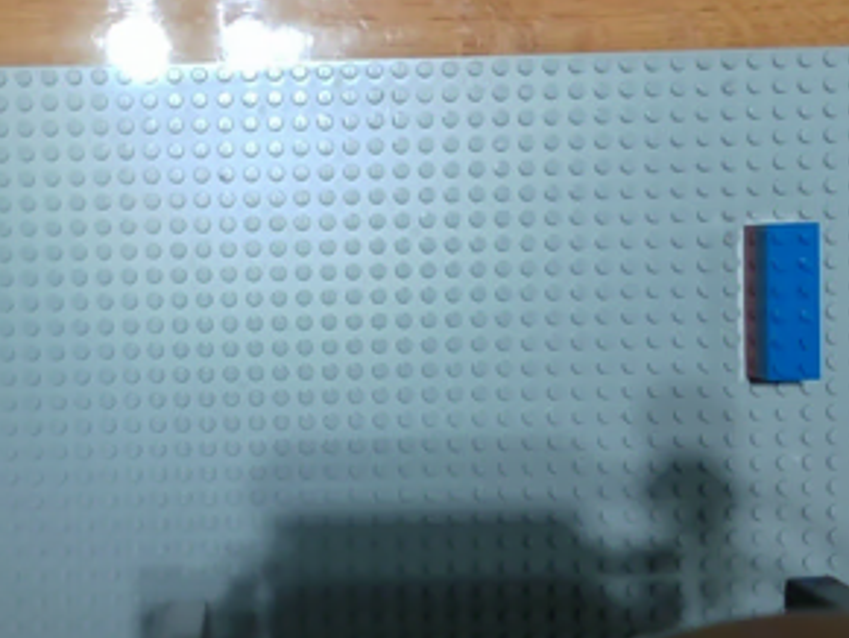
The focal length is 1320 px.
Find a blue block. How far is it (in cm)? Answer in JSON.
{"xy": [783, 244], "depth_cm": 40.5}
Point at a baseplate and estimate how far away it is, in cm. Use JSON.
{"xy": [256, 340], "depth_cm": 42.4}
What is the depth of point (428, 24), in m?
0.42
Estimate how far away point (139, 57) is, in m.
0.42
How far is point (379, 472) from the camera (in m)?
0.42
